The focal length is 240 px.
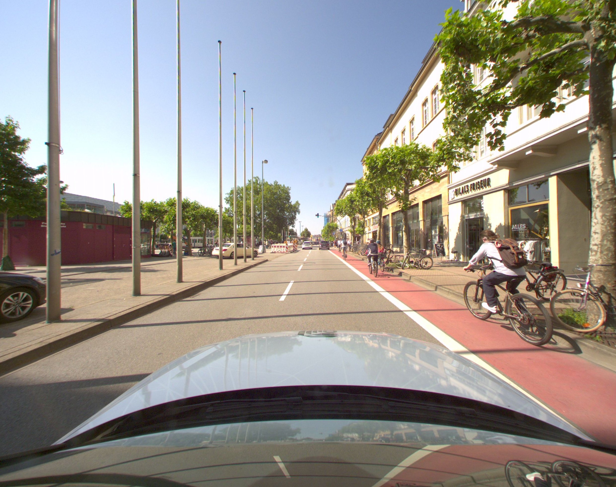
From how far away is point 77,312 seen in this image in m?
5.05

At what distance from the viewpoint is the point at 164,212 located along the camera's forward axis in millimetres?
25401

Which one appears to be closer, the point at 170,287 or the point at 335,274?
the point at 170,287

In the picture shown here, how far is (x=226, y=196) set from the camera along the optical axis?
64659mm

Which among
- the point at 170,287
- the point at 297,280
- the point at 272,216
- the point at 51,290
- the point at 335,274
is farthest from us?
the point at 272,216

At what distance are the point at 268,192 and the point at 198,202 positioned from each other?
30908 millimetres

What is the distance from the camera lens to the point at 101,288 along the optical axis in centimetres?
769

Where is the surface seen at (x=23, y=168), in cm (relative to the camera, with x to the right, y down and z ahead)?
(-1383, -360, 1203)

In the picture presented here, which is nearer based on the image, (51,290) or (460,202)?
(51,290)

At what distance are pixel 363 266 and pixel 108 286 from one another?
11.6 m

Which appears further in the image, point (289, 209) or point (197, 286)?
point (289, 209)

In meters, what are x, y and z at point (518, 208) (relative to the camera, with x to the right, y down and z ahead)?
(10.24, -1.68, 11.40)

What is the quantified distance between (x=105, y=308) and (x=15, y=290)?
1.44 m

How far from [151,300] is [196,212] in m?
19.9

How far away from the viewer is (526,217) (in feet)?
37.5

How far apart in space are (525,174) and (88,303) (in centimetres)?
1599

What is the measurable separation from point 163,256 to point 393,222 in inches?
982

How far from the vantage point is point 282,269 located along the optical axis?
42.4 feet

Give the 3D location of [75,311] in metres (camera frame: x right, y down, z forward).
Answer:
(-4.76, 1.37, 5.07)

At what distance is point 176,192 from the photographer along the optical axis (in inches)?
334

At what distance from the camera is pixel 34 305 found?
5.02 m

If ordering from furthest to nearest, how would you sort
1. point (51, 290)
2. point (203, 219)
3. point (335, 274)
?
point (203, 219)
point (335, 274)
point (51, 290)

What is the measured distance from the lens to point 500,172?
1173 cm
